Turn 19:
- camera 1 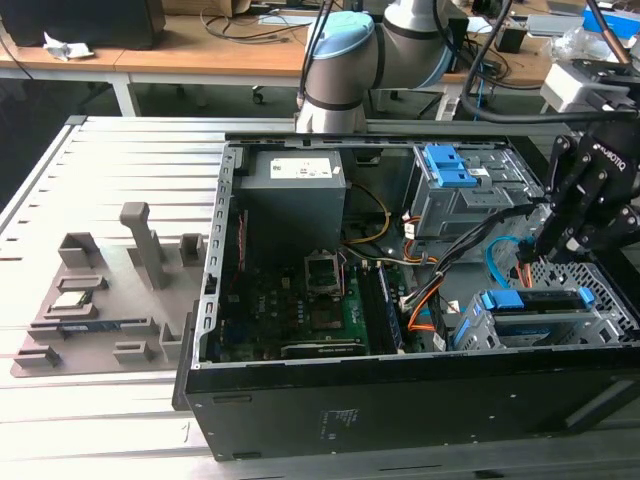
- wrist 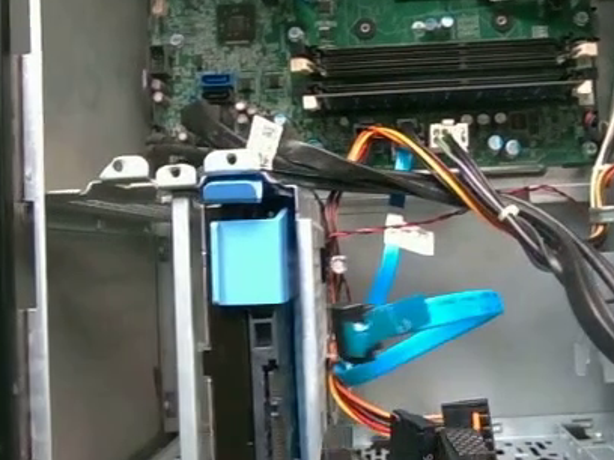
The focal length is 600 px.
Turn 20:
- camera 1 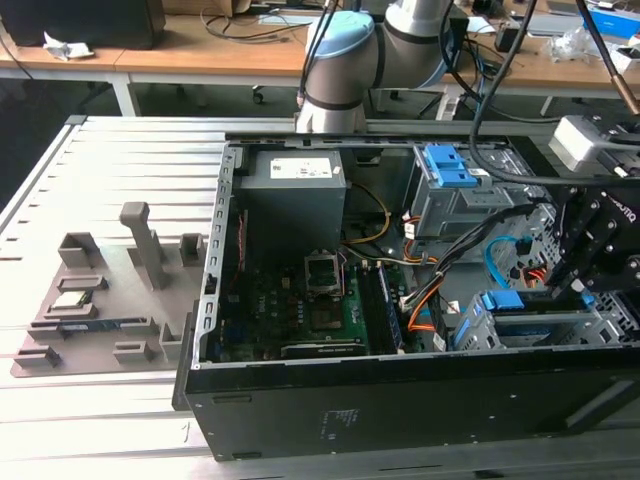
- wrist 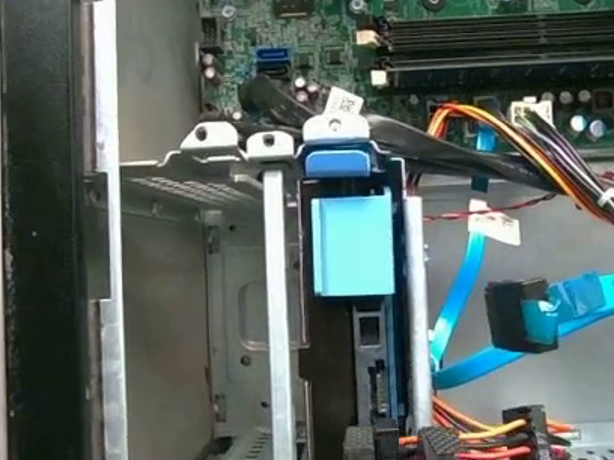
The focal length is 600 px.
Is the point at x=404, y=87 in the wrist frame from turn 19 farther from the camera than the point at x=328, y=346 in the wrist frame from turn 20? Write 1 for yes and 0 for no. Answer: 1
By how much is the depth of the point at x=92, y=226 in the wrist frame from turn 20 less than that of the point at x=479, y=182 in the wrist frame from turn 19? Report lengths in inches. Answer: 4.3 inches
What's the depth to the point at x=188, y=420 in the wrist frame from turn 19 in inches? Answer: about 7.5 inches
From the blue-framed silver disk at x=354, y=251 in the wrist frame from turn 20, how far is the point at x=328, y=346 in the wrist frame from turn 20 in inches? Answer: about 1.1 inches
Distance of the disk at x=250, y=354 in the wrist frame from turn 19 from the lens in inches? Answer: about 7.5 inches
